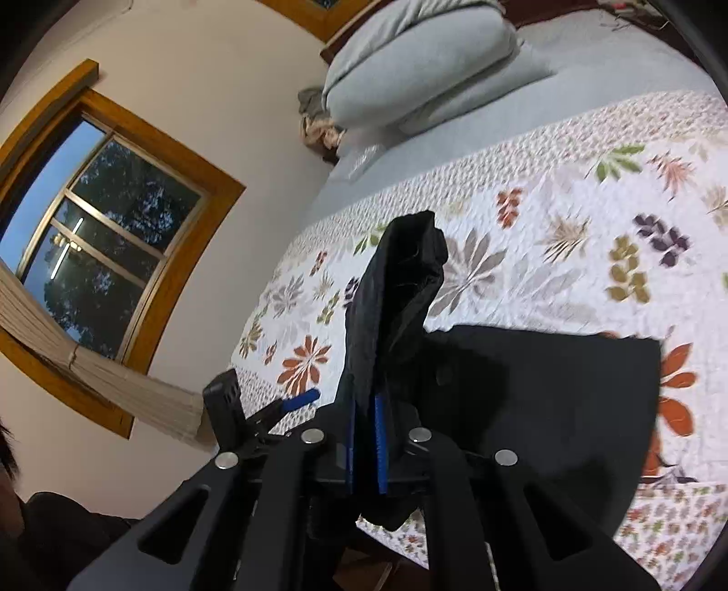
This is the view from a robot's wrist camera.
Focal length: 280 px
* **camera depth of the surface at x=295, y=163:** 1.8 meters
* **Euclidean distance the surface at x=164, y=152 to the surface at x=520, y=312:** 2.0 meters
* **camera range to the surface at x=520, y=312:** 0.3 meters
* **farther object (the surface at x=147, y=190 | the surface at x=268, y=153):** the surface at x=268, y=153
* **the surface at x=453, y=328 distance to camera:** 0.3 meters
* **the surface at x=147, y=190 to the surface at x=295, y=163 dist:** 1.1 meters
